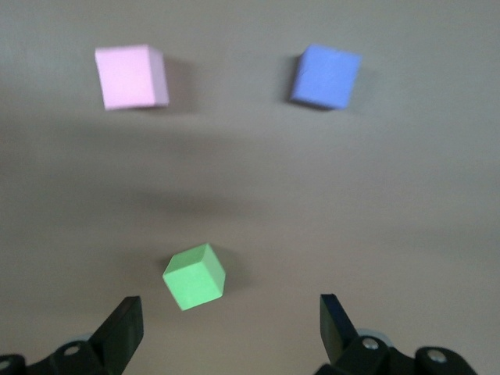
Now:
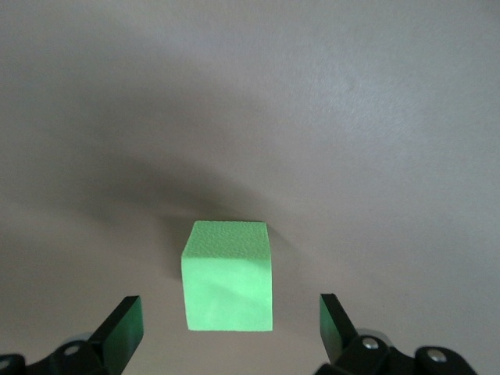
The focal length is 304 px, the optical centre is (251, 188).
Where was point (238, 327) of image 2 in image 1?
[203, 299]
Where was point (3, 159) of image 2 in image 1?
[76, 262]
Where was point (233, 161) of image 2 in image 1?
[178, 220]
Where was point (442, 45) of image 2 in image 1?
[246, 128]
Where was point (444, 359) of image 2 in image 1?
on the gripper
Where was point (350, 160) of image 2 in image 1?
[233, 196]
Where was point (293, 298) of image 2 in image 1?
[244, 278]
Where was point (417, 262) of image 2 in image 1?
[299, 233]
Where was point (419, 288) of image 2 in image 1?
[310, 246]
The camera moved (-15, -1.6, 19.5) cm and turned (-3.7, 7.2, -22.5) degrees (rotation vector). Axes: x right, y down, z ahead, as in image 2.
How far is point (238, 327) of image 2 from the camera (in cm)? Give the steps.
Match in image 1: (203, 299)
Lens distortion: small
With the camera's turn undone = (203, 299) rotated by (3.7, -7.2, 22.5) degrees = (129, 247)
Parallax in x = 129 - 238 = -109 px
Pixels from centre = 129 - 251 = -122 px
Depth = (focal length · move right - pixels from centre · move ahead) / parallax = (304 · (-15) - (-122) · 19.5) / (-109) = (-4560 - (-2379)) / (-109) = -2181 / (-109) = 20.0 cm
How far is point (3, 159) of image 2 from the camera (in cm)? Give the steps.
Match in image 1: (76, 262)
Lens distortion: small
With the camera's turn undone = (76, 262) rotated by (3.7, -7.2, 22.5) degrees = (10, 162)
Parallax in x = 10 - 3 = 7 px, too small to triangulate
Depth by eye ≈ 22.9 cm
